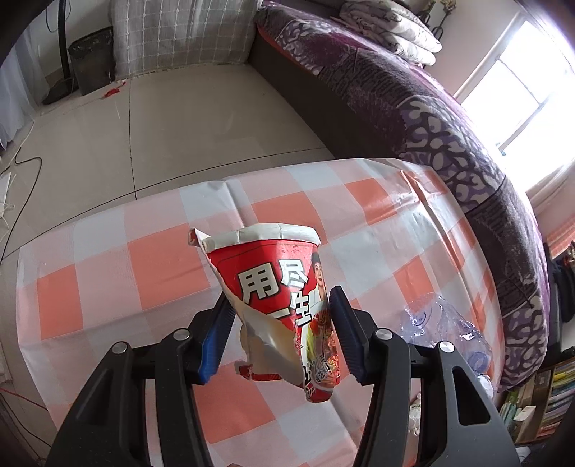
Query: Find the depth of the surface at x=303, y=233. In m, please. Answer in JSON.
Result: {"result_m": 0.101}
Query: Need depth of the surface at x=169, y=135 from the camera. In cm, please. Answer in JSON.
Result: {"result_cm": 53.6}
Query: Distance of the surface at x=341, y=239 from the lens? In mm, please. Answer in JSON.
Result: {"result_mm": 208}
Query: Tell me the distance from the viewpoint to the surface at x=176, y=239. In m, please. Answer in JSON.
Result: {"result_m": 0.161}
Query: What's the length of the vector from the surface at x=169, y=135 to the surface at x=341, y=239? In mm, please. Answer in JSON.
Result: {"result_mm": 592}
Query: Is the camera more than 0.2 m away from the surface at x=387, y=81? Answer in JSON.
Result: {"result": true}
